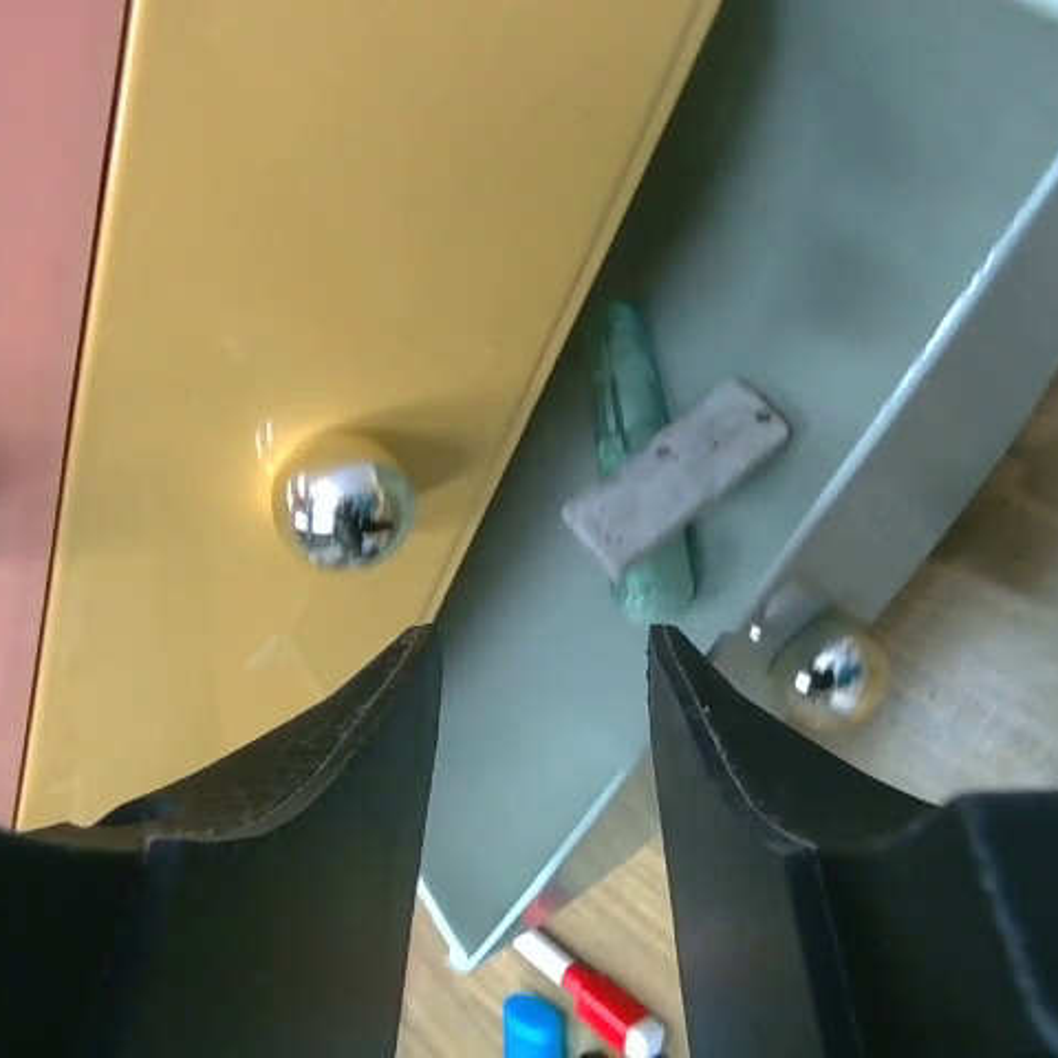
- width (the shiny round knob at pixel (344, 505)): 2.0 cm
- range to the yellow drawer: 11.7 cm
